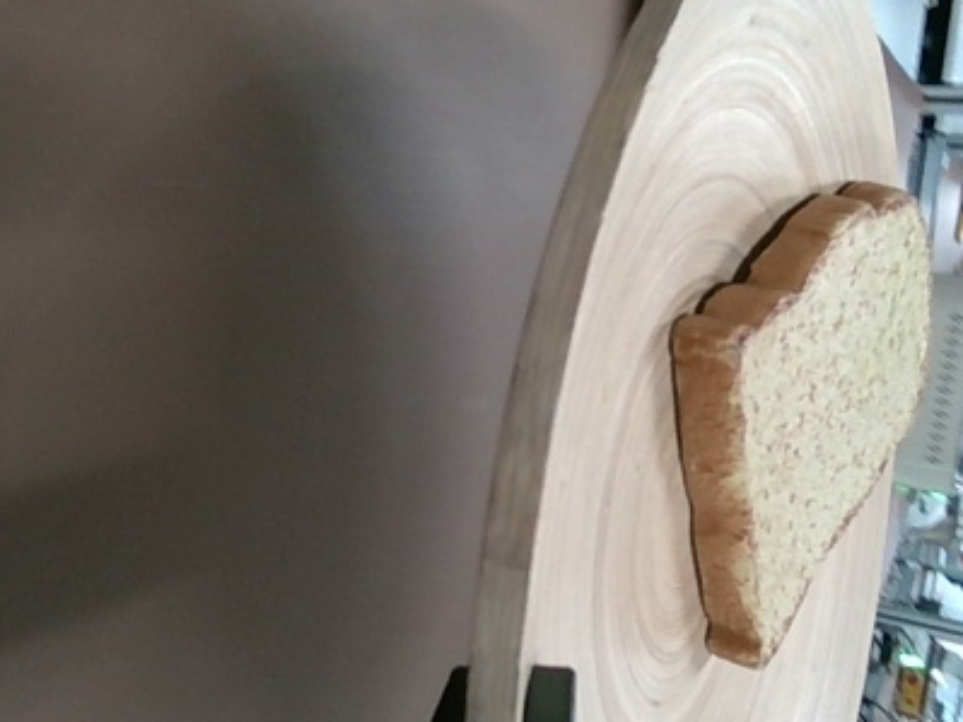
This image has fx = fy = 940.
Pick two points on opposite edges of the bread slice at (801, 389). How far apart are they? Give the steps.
Actual size ≈ 11.8 cm
Edge pixels: (801, 206), (801, 602)
Apparent size = 602 - 206 = 396 px
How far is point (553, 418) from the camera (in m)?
0.132
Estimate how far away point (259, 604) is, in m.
0.289
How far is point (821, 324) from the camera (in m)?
0.259
